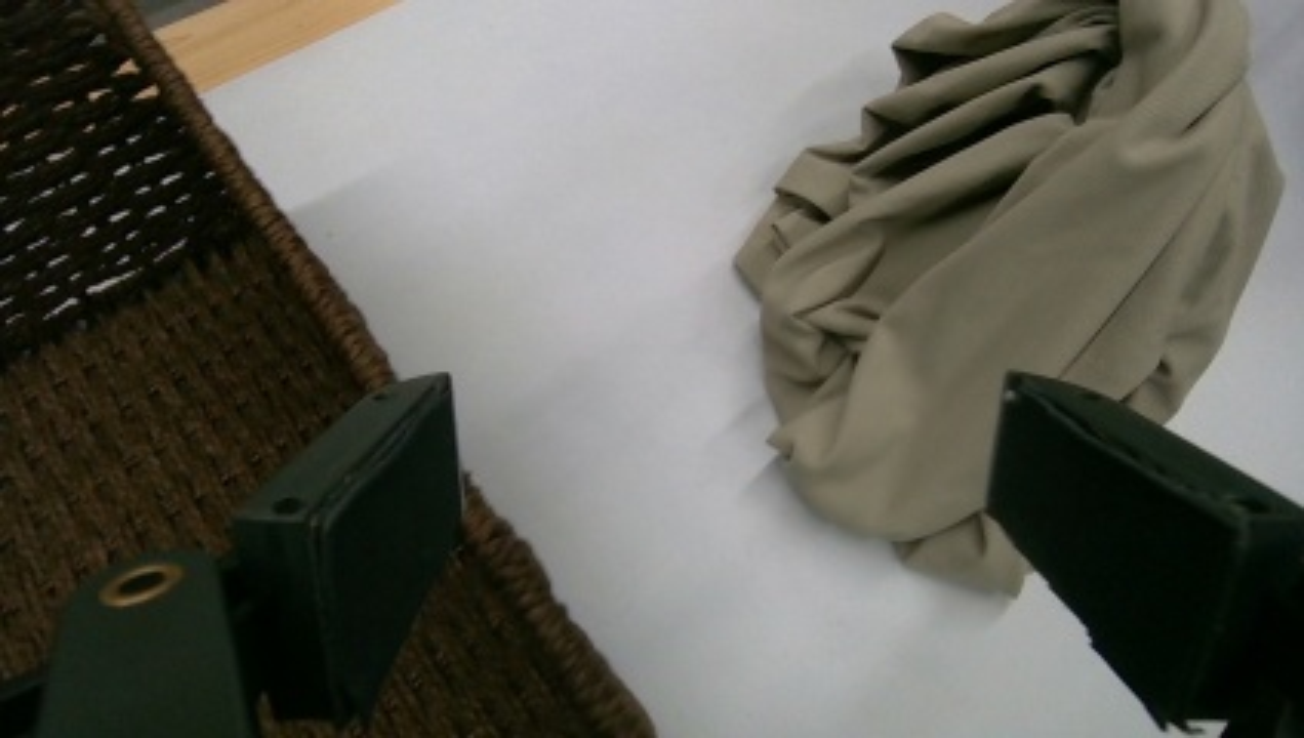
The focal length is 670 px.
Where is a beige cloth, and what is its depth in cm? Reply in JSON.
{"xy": [1025, 235], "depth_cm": 20.0}
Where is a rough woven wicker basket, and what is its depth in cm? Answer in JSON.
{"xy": [189, 345], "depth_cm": 26.9}
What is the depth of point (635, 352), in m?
0.284
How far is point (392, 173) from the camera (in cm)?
32.5
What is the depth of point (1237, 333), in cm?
29.7
